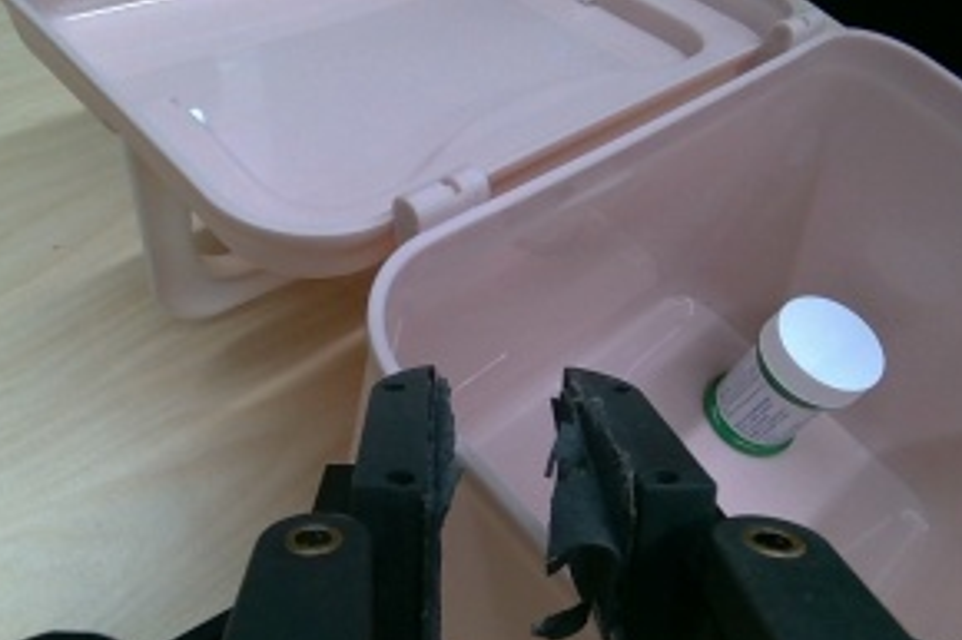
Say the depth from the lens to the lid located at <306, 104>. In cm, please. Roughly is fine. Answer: 21 centimeters
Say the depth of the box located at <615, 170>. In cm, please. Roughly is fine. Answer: 18 centimeters
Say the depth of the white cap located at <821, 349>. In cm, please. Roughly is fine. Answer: 25 centimeters
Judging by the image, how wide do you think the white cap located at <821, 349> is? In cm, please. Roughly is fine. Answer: 4 centimeters
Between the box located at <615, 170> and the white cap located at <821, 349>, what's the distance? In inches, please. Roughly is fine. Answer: 5 inches
